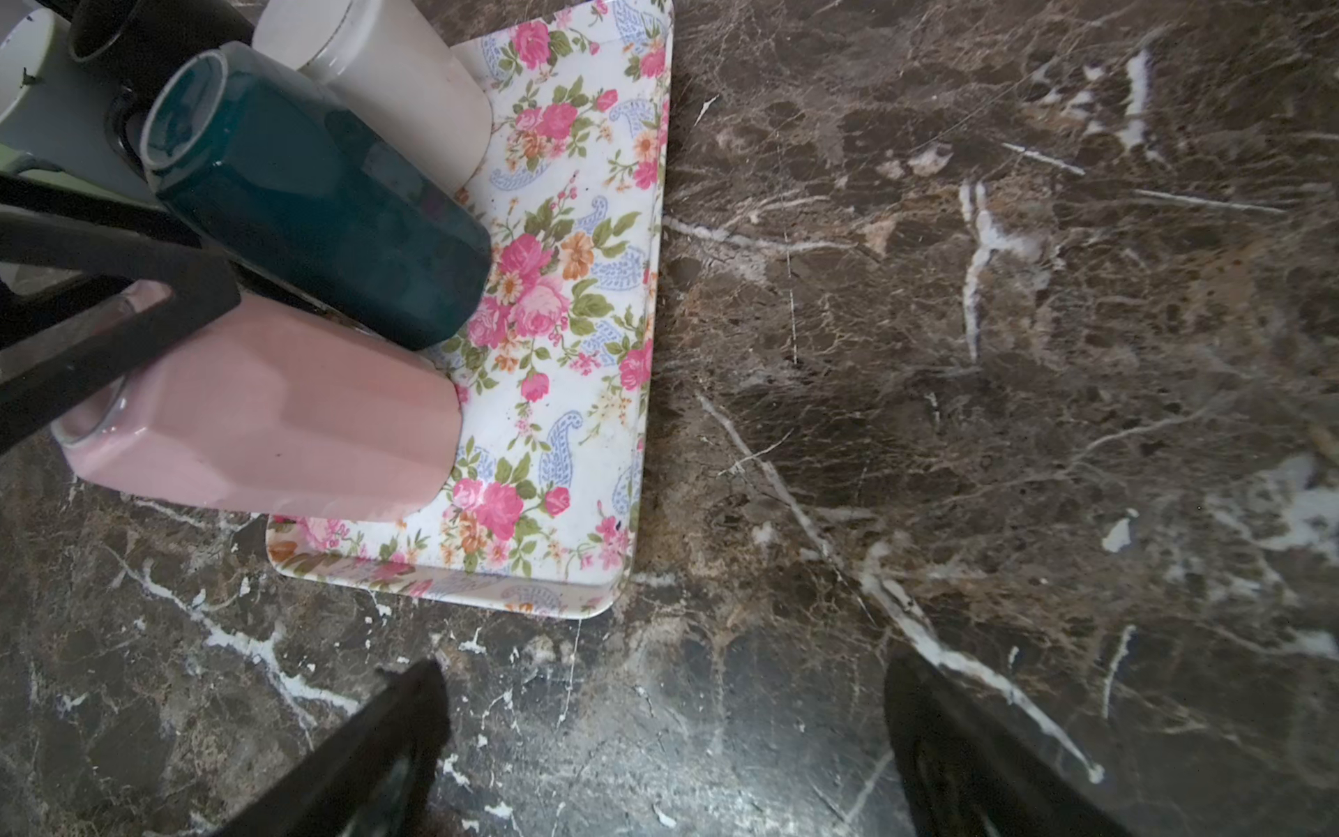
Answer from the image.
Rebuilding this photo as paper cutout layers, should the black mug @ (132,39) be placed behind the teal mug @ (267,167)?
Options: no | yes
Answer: yes
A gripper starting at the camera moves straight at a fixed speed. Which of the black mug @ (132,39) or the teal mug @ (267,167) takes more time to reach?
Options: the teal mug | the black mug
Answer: the black mug
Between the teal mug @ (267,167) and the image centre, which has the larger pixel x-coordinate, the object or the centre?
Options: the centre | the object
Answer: the centre
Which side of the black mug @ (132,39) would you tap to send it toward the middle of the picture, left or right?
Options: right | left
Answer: left
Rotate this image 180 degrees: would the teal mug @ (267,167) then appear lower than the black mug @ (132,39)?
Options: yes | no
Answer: no
